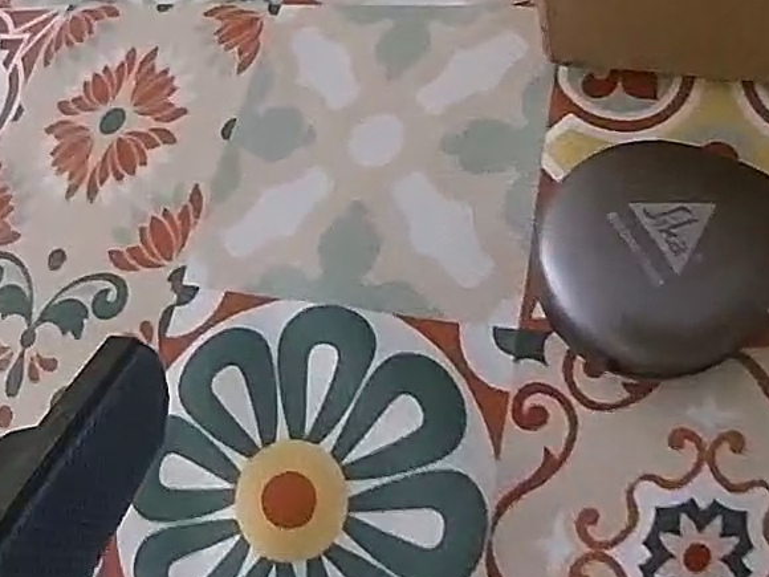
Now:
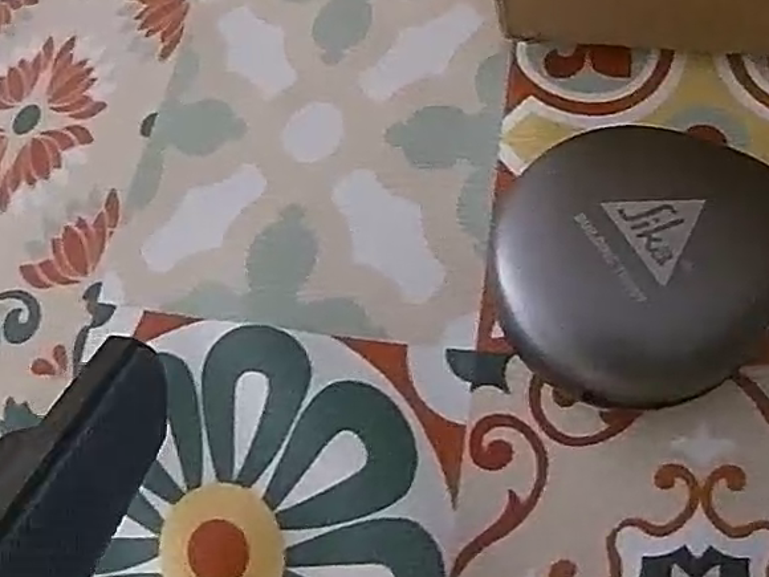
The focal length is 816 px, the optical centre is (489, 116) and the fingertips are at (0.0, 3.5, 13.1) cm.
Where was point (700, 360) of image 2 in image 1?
[708, 338]
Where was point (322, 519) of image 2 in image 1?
[382, 470]
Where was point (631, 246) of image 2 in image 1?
[653, 240]
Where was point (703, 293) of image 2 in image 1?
[712, 282]
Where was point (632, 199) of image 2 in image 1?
[655, 201]
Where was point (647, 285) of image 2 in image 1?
[665, 274]
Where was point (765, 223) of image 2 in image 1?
[767, 226]
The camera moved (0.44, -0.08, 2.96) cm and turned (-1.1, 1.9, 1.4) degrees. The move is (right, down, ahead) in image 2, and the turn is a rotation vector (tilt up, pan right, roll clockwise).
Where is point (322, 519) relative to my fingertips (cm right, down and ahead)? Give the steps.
In image 1: (382, 470)
Lens distortion: too large to triangulate
Depth by eye ≈ 14.4 cm
Right of the camera ≈ -3.3 cm
Down from the camera ≈ 7.9 cm
From the fingertips = (right, down, depth) - fingertips = (-3.3, 7.9, 14.4) - (0.0, 3.5, 13.1) = (-3.3, 4.4, 1.3) cm
Between the fingers? no
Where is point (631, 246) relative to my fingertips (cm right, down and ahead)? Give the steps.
In image 1: (653, 240)
Lens distortion: small
Corrected for the turn = (653, 240) rotated by (1.1, -1.9, -1.4) degrees = (627, 220)
Parallax in y = 220 - 246 = -26 px
Pixels from centre = 220 - 116 = 104 px
Depth = (focal length · move down - pixels from centre · move ahead) / parallax = (816 · (-0.08) - 104 · 2.96) / (-26) = (-65.28 - 307.84) / (-26) = -373.12 / (-26) = 14.4 cm
Right of the camera = (x - centre x) · depth / focal length = (631 - 489) · 14.4 / 816 = 2.5 cm
Down from the camera = (y - centre y) · depth / focal length = (246 - 116) · 14.4 / 816 = 2.3 cm
From the fingertips = (right, down, depth) - fingertips = (2.5, 2.3, 14.4) - (0.0, 3.5, 13.1) = (2.5, -1.2, 1.3) cm
Between the fingers? maybe
